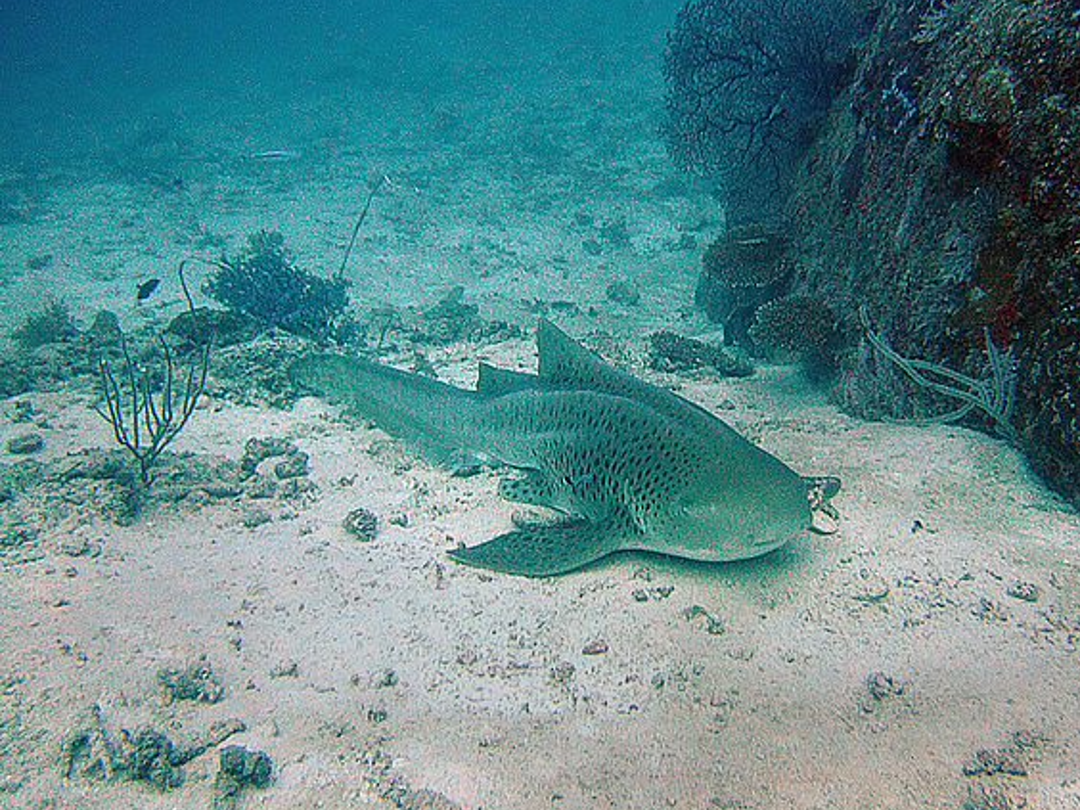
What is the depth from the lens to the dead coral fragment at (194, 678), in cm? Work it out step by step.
Opposite edges: (157, 683), (220, 683)
Physical size across the view ≈ 28.2 cm
Size in the image = 220 - 157 = 63 px
Focal length ≈ 590 px
Distance = focal length · physical size / size in the image = 590 · 28.2 / 63 = 264.1 cm
